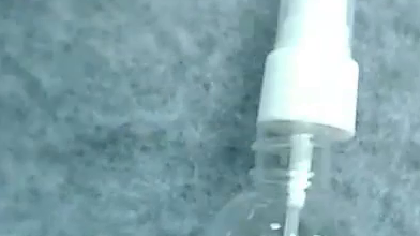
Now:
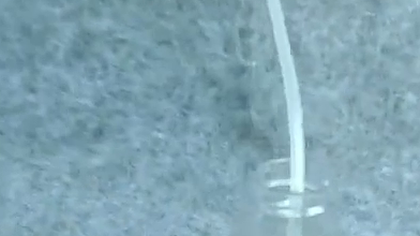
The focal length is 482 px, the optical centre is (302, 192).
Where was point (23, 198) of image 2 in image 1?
out of view
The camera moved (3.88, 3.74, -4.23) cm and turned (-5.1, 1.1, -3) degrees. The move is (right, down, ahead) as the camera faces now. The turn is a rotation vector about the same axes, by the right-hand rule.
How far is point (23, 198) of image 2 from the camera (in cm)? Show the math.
In image 1: out of view, so can't triangulate
Estimated depth ≈ 15.8 cm
